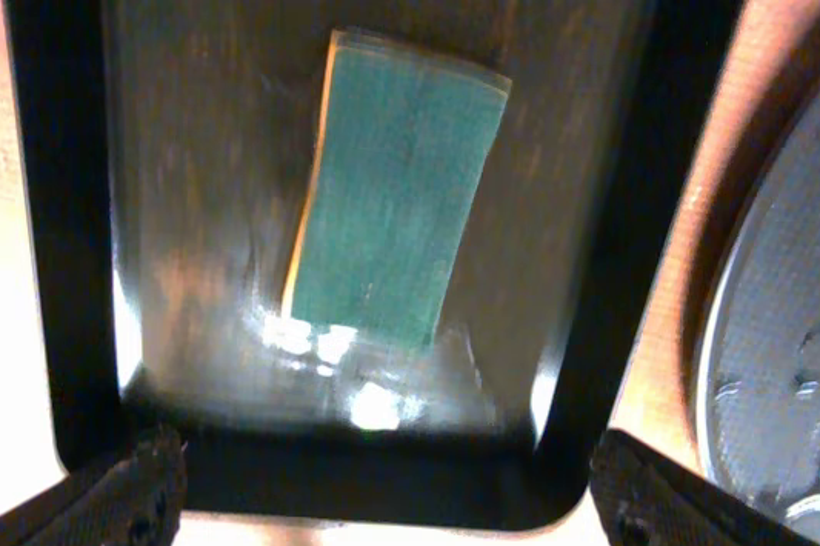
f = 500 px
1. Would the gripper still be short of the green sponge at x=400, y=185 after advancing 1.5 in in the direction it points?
yes
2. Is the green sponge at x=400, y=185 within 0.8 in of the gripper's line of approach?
no
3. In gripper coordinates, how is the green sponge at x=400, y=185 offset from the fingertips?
0.2 in right, then 1.2 in up, then 3.1 in forward
